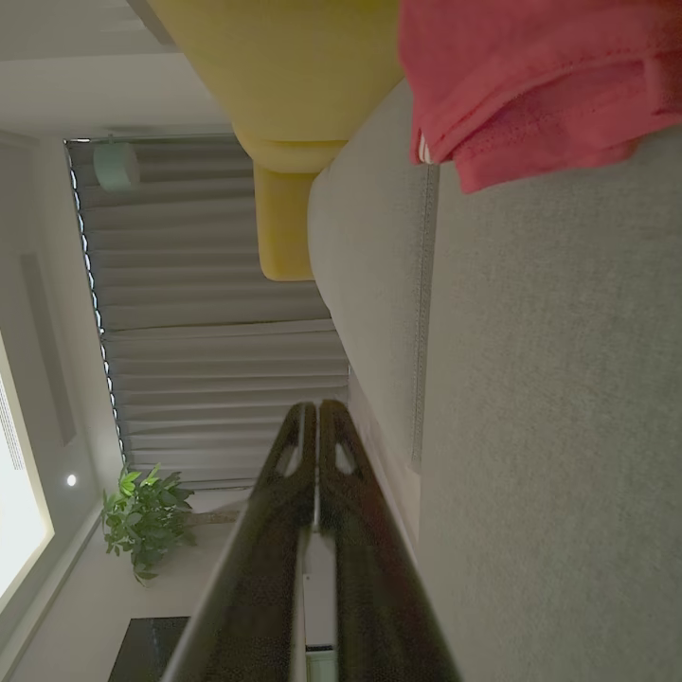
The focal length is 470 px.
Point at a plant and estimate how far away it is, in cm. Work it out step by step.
Location: (146, 510)
Edges: (107, 550), (181, 488)
Apparent size = sqrt((181 - 107)^2 + (550 - 488)^2) = 97 px
Actual size ≈ 69.3 cm
Depth = focal length * actual size / apparent size = 470 * 69.3 / 97 = 335.8 cm
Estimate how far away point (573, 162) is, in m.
0.154
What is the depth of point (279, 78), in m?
0.711
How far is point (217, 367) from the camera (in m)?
3.839
